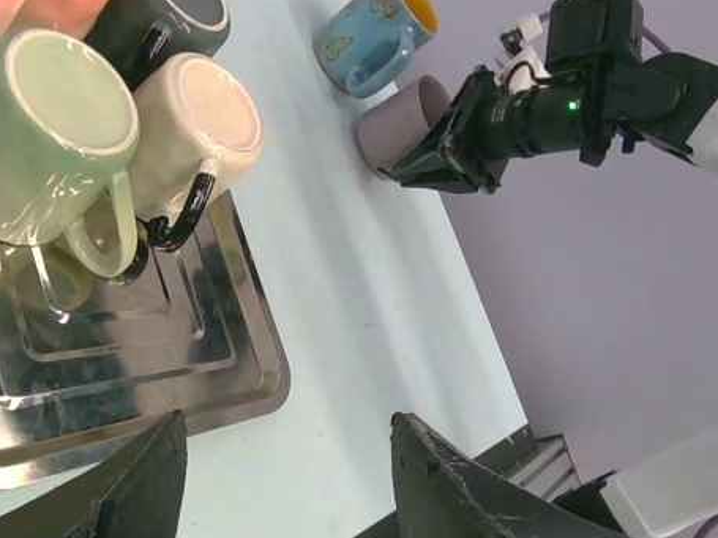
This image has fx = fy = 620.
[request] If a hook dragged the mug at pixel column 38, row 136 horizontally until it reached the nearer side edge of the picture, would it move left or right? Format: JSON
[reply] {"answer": "left"}
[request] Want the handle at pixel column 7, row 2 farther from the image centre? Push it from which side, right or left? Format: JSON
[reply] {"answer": "right"}
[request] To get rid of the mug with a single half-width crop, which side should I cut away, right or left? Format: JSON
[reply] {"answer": "left"}
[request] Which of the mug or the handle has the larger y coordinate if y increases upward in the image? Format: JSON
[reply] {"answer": "the handle"}
